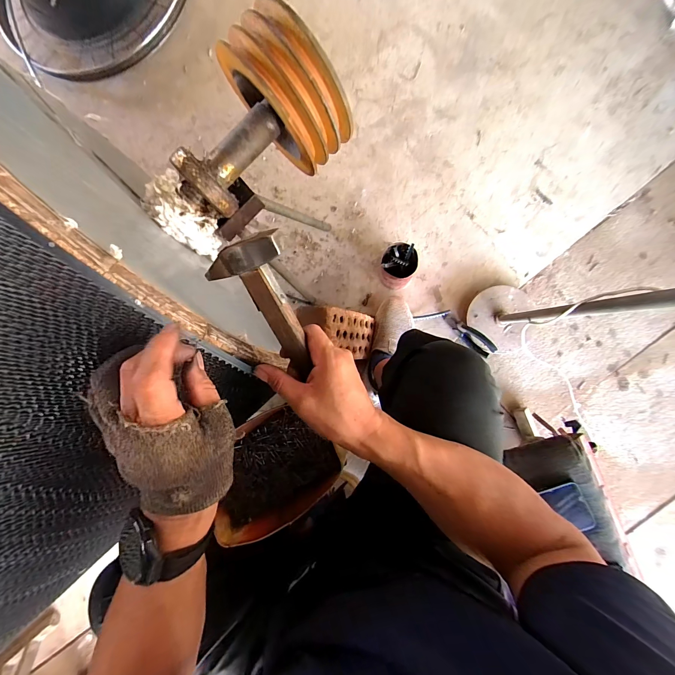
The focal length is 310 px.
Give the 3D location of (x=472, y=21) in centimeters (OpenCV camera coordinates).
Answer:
(35.9, -84.2, 82.9)

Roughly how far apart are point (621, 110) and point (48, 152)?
1168 mm

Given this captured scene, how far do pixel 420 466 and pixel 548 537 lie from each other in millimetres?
132

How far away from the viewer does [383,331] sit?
0.783m

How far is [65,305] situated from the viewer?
23.0 cm

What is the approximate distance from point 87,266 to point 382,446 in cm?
28.6

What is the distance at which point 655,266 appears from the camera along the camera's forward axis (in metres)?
0.752

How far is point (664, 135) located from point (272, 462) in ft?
3.806

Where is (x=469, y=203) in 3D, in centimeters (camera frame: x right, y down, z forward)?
(34.7, -35.3, 81.6)

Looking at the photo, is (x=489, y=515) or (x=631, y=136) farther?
(x=631, y=136)

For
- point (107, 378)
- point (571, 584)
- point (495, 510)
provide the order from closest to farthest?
point (107, 378), point (571, 584), point (495, 510)

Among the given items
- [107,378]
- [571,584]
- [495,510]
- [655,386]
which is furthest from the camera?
[655,386]

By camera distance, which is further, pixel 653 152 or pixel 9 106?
pixel 653 152

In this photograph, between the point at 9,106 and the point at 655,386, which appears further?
the point at 655,386

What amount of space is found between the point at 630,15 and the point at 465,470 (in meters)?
1.216

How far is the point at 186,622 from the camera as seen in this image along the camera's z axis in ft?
0.896

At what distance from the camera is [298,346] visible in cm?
31.4

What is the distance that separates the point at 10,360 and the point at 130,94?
1120mm

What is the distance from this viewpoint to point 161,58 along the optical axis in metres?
0.919

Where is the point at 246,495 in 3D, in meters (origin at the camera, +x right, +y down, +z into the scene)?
(-0.129, 0.225, 0.443)

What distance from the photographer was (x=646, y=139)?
0.771 metres

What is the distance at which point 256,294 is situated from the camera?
28.9 centimetres

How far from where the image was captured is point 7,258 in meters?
0.210
